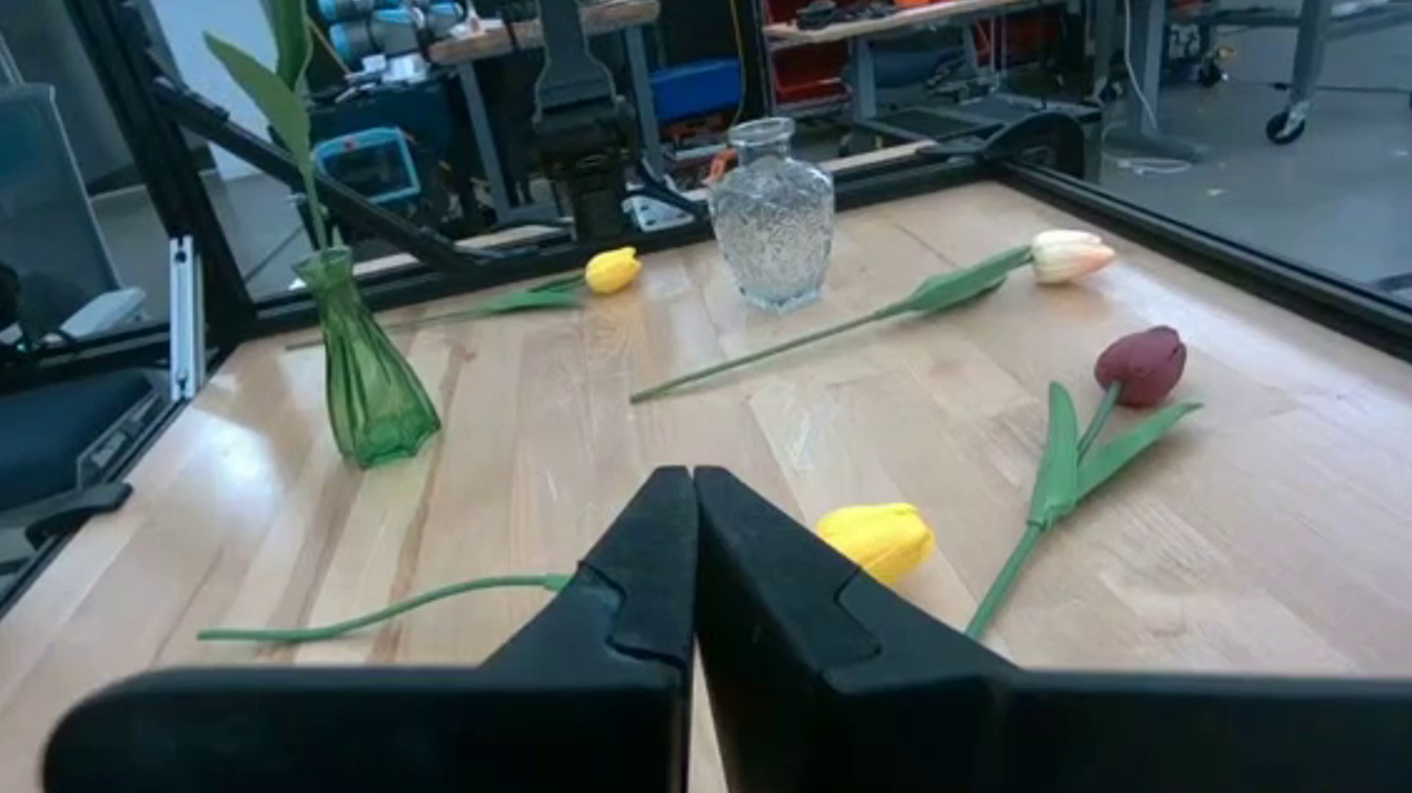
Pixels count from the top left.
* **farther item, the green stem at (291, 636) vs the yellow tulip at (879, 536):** The green stem
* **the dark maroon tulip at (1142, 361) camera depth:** 15 inches
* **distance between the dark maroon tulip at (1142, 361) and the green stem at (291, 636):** 17 inches
